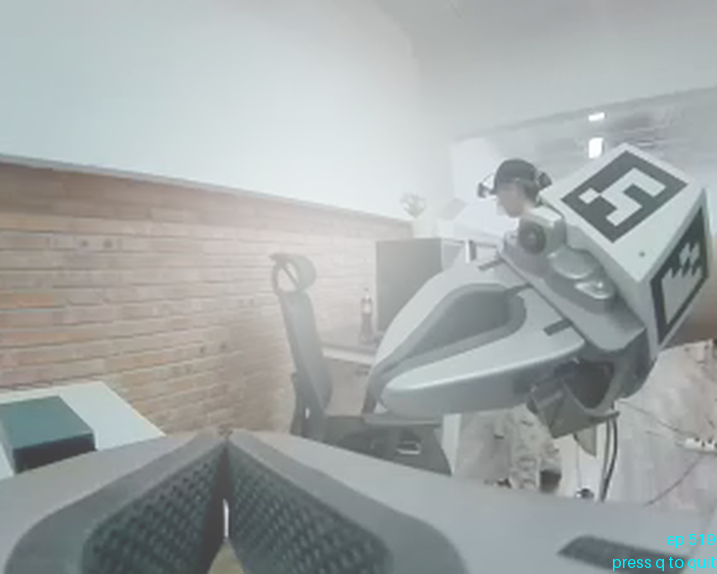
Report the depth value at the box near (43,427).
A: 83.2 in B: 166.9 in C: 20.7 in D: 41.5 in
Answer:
C: 20.7 in
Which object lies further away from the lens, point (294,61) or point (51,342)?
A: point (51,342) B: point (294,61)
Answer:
B: point (294,61)
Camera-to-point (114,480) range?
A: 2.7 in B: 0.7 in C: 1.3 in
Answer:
A: 2.7 in
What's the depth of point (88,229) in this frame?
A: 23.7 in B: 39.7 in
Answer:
B: 39.7 in
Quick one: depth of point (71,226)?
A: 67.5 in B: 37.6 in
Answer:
B: 37.6 in
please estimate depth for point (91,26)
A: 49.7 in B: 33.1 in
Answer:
B: 33.1 in
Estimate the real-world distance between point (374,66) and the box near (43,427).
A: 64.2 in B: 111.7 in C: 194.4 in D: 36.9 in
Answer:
B: 111.7 in
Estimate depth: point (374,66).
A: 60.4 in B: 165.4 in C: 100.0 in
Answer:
C: 100.0 in
